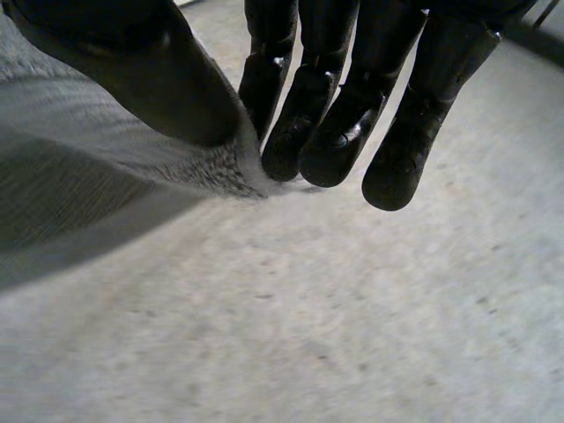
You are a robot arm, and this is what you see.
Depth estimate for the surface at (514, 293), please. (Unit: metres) roughly 0.643 m
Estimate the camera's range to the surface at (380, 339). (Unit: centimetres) roughly 55.9 cm
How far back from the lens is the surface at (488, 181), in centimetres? roughly 79.8 cm
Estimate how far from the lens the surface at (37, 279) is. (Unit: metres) roughly 0.535 m
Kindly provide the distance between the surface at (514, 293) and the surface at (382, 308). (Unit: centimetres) roughly 27.0 cm
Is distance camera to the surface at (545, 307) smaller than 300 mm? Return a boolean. false
